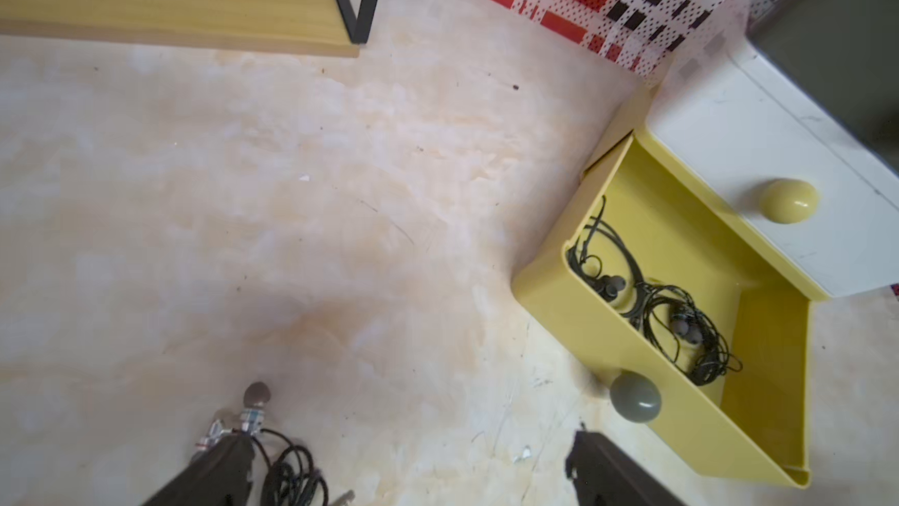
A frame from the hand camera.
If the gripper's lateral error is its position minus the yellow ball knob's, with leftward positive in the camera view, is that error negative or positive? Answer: positive
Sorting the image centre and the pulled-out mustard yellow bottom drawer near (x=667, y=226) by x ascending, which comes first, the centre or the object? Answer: the centre
